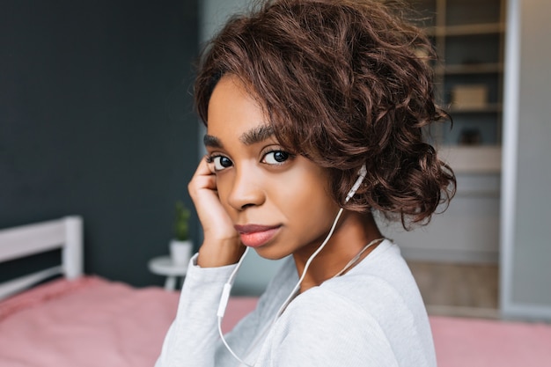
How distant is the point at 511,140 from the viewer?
289 cm

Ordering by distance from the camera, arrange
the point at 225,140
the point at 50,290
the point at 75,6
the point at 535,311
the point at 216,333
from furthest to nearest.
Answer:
the point at 535,311, the point at 75,6, the point at 50,290, the point at 216,333, the point at 225,140

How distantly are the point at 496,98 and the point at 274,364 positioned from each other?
4.83m

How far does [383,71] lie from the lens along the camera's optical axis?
2.12ft

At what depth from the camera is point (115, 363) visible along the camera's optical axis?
120cm

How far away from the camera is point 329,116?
23.5 inches

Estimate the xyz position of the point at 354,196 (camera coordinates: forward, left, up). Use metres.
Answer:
(0.66, -0.10, -0.02)

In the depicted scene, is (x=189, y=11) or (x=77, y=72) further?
(x=189, y=11)

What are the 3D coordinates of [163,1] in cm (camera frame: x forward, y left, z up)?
(292, 65, 105)

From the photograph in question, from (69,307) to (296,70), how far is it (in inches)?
51.3

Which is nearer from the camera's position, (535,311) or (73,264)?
(73,264)

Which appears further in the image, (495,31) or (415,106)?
(495,31)

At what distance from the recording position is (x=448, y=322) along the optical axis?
157 centimetres

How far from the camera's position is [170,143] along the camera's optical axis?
300 centimetres

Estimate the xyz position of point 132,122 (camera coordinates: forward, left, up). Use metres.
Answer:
(2.58, 0.73, 0.31)

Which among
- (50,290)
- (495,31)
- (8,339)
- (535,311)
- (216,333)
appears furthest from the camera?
(495,31)

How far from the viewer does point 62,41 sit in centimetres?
200

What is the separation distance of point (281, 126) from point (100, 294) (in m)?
1.40

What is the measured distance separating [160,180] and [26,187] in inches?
43.1

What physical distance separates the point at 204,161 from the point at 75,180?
1.42 m

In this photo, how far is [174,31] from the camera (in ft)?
9.91

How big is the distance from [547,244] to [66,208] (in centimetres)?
257

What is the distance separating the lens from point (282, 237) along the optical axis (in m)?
0.63
